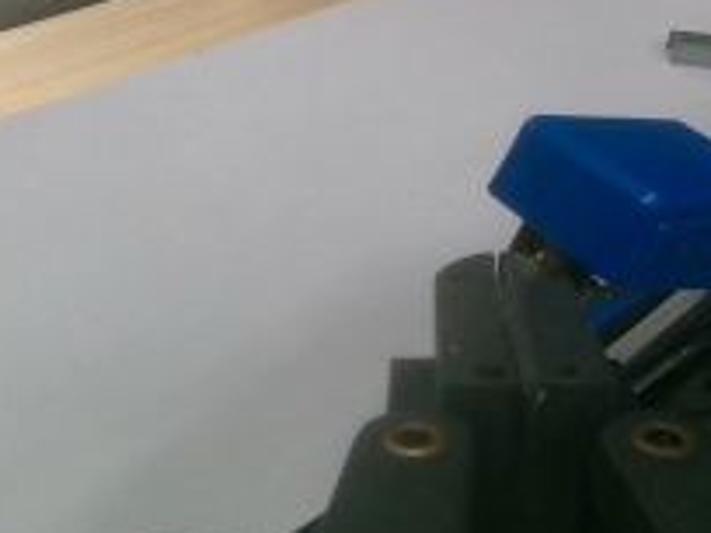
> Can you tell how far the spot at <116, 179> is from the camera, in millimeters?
231 millimeters
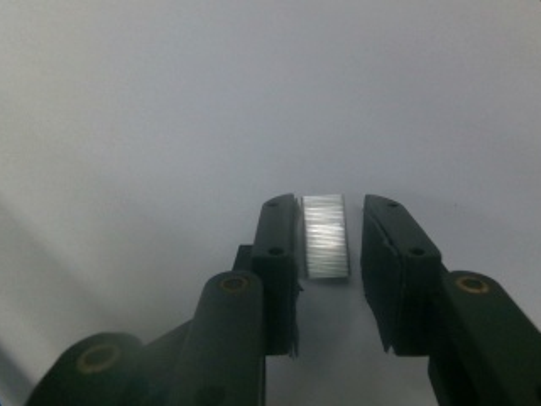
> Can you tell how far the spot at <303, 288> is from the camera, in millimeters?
110 millimeters
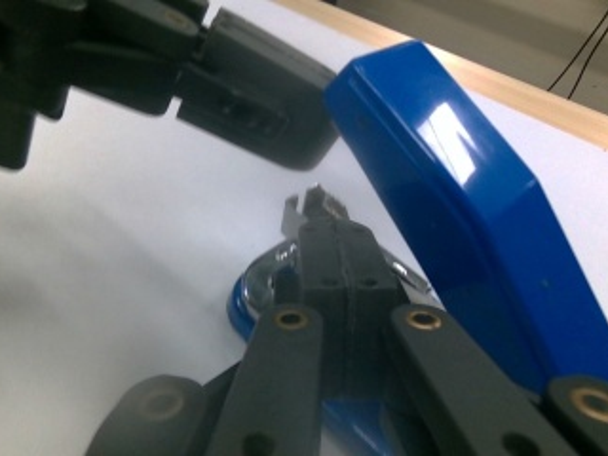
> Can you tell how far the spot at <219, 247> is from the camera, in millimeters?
163 millimeters
